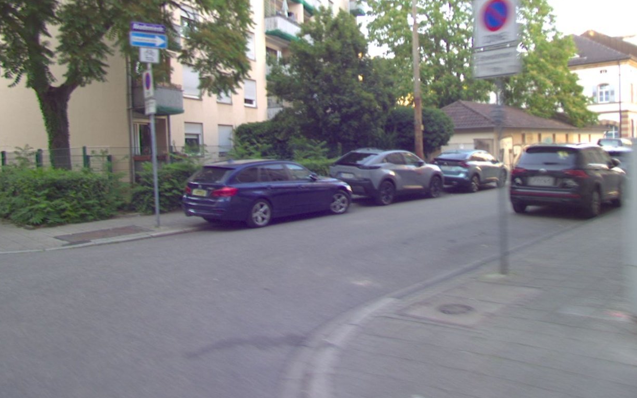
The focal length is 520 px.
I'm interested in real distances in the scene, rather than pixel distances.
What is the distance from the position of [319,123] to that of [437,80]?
27.9 m

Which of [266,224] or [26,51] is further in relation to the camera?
[26,51]

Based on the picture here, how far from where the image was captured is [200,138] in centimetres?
2633

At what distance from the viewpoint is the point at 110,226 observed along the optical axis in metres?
12.0

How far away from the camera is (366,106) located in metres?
19.8

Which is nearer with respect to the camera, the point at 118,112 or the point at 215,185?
the point at 215,185

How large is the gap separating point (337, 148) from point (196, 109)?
8060 millimetres

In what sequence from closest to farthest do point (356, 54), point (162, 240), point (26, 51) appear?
point (162, 240), point (26, 51), point (356, 54)

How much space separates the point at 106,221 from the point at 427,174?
380 inches

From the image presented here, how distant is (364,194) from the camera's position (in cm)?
1472

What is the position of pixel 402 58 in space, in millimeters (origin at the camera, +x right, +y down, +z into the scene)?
(6708, -10913, 40785)

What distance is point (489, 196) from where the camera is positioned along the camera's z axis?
18927 millimetres

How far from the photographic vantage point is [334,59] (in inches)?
781

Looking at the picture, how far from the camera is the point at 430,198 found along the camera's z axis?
674 inches

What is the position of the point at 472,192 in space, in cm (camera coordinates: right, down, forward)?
(562, -24, 1884)

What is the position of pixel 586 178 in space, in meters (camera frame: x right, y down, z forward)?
(5.65, -0.41, 10.82)

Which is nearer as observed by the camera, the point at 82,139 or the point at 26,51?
the point at 26,51

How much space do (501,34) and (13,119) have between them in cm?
2354

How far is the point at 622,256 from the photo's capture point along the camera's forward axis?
7138mm

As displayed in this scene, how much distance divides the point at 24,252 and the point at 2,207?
3520 millimetres

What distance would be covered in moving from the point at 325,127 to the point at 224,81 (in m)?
5.83

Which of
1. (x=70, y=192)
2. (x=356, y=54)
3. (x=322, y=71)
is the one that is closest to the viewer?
(x=70, y=192)

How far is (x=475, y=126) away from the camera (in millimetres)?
29155
